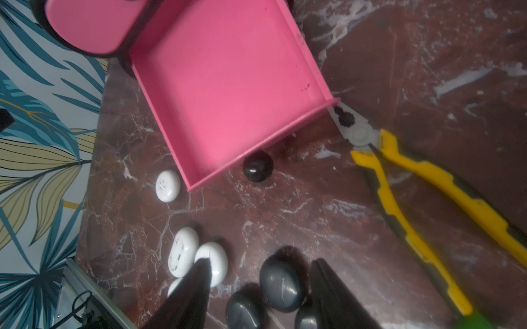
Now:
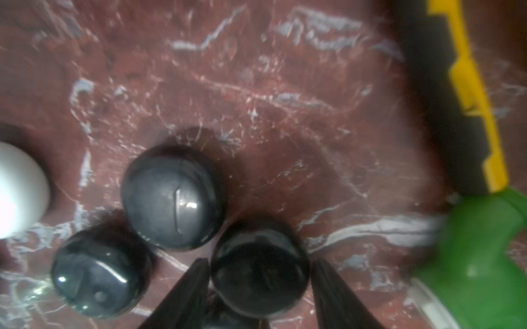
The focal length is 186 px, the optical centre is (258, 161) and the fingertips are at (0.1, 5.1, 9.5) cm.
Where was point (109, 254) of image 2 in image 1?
[249, 304]
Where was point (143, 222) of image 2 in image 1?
[267, 291]
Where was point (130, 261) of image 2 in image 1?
[258, 312]
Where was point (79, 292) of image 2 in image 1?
[235, 325]
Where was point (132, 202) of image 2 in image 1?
[264, 280]
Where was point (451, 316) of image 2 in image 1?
out of view
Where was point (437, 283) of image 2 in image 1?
out of view
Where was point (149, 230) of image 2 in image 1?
[269, 297]
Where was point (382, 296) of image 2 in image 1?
out of view
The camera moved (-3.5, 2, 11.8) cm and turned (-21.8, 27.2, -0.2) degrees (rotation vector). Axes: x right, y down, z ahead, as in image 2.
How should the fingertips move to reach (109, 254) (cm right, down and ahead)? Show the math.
Same point in image 1: (249, 304)
Lens distortion: small
Without the rotation = (249, 304) rotated by (21.8, -27.2, 0.2) degrees = (161, 224)
Parallax in x = 161 - 109 = 52 px
Pixels from centre = 161 - 258 = -97 px
Depth = (focal length * move right - pixels from centre * move ahead) / parallax = (186 * (-3.5) - (-97) * 11.8) / 52 = (-651 - (-1144.6)) / 52 = 493.6 / 52 = 9.5 cm
Right of the camera: about -7.7 cm
Down from the camera: about 4.4 cm
From the fingertips = (right, down, depth) - fingertips = (-7.7, 4.4, 9.5) - (0.1, 5.1, 9.5) = (-7.8, -0.7, 0.0) cm
Between the fingers? no
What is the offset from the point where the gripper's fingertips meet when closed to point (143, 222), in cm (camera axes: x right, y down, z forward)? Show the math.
Same point in image 1: (267, 291)
Lens distortion: small
Without the rotation = (267, 291) rotated by (21.8, -27.2, 0.2) degrees = (179, 210)
Parallax in x = 179 - 143 = 36 px
Pixels from centre = 179 - 258 = -79 px
Depth = (focal length * move right - pixels from centre * move ahead) / parallax = (186 * (-3.5) - (-79) * 11.8) / 36 = (-651 - (-932.2)) / 36 = 281.2 / 36 = 7.8 cm
Right of the camera: about -4.8 cm
Down from the camera: about 2.4 cm
From the fingertips = (right, down, depth) - fingertips = (-4.8, 2.4, 7.8) - (0.1, 5.1, 9.5) = (-4.9, -2.7, -1.7) cm
Between the fingers? no
